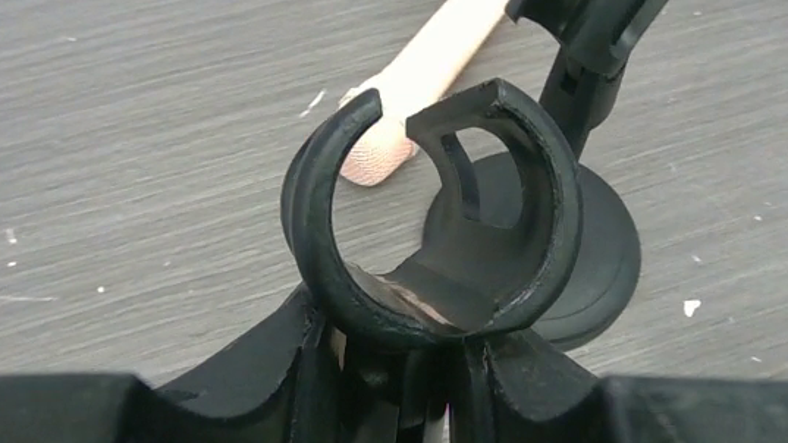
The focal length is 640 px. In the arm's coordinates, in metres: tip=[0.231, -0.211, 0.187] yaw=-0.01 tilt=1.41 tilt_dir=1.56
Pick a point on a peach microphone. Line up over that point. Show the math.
Peach microphone: pixel (414, 81)
Going straight down, the gripper lands at: (392, 282)
Offset right in the image ≈ 0.008 m
Offset up in the image ≈ 0.175 m
Image right, in the arm's axes = (cos(yaw), sin(yaw)) = (cos(-0.01), sin(-0.01)) = (1.000, -0.010)
Image up, in the arm's axes = (-sin(yaw), cos(yaw)) = (0.010, 1.000)
Move = offset right × image right + offset up × image up = 0.008 × (1.000, -0.010) + 0.175 × (0.010, 1.000) = (0.010, 0.175) m
Target = tip + move = (0.231, -0.211) + (0.010, 0.175) = (0.241, -0.036) m
Length of the move = √(0.010² + 0.175²) = 0.175 m
Lined up before moving (within 0.02 m)? 0.175 ≥ 0.02, so no
